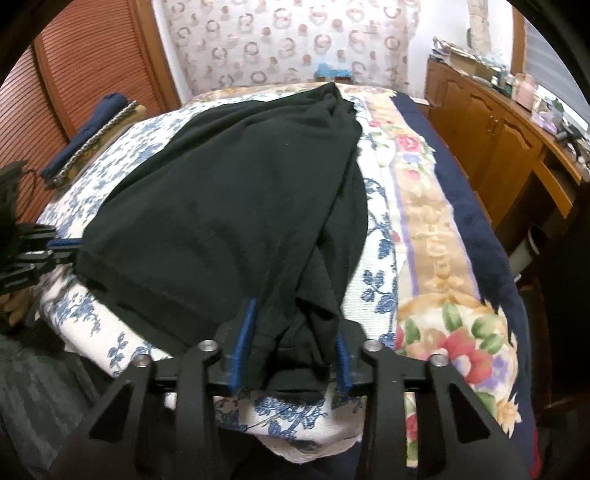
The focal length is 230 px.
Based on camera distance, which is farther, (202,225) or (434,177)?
(434,177)

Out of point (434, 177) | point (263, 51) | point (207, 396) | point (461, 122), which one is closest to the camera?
point (207, 396)

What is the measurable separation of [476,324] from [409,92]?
2.127 metres

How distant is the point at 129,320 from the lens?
124 mm

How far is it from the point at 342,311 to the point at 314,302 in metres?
0.033

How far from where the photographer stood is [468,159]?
104.6 centimetres

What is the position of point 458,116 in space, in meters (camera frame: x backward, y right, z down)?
(-1.058, 1.173, -0.890)

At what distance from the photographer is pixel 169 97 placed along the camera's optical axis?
3.851 ft

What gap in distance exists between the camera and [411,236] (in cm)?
45.4

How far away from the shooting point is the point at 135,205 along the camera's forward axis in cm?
15.4

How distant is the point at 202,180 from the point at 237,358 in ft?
0.432

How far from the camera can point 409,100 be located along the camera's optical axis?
99.6 centimetres

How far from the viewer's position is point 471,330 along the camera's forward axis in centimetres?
30.1

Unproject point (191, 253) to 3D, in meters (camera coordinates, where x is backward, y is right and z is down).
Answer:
(-0.127, -0.058, 0.005)

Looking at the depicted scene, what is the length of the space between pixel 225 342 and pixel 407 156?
77.2 cm

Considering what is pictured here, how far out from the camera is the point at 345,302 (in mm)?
128

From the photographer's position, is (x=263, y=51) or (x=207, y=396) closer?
(x=207, y=396)

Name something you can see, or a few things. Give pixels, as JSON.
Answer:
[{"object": "wooden dresser", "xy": [490, 125]}]
